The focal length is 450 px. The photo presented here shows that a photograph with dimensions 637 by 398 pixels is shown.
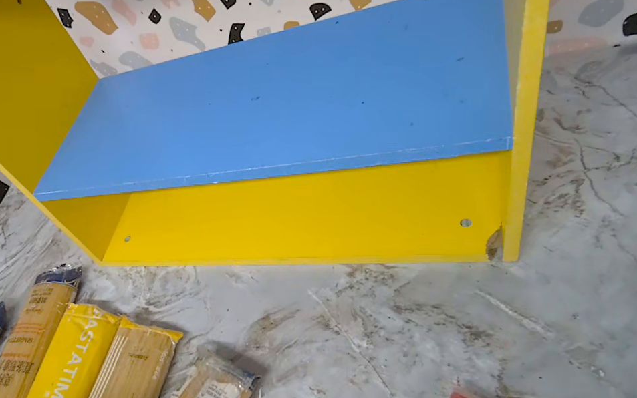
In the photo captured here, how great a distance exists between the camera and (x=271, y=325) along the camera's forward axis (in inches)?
18.16

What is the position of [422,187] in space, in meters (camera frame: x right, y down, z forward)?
(0.105, -0.007, 0.513)

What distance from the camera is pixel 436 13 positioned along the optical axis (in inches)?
18.29

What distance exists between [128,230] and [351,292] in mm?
338

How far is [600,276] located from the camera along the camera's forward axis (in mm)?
417

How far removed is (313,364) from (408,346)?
0.088 m

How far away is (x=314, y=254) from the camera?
49.7cm

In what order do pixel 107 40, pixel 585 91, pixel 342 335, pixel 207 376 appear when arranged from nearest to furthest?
pixel 207 376 → pixel 342 335 → pixel 585 91 → pixel 107 40

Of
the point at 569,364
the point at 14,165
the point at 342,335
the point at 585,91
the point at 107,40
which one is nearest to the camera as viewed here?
the point at 569,364

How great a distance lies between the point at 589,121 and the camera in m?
0.527

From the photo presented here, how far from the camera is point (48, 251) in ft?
2.118

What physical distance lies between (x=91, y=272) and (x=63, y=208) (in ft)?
0.349

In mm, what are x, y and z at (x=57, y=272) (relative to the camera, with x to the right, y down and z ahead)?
(-362, 94, 566)

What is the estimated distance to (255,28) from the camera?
2.136 ft

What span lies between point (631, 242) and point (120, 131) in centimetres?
50.9

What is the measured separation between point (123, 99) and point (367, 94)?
12.51 inches

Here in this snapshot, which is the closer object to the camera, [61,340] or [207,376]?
[207,376]

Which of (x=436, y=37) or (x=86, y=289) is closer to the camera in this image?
(x=436, y=37)

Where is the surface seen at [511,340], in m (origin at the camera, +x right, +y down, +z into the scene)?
(0.157, 0.114, 0.398)

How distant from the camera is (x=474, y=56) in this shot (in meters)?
0.412

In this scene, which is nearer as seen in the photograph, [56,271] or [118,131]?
[118,131]

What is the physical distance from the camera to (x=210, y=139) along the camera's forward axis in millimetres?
449

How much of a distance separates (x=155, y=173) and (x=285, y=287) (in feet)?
0.586
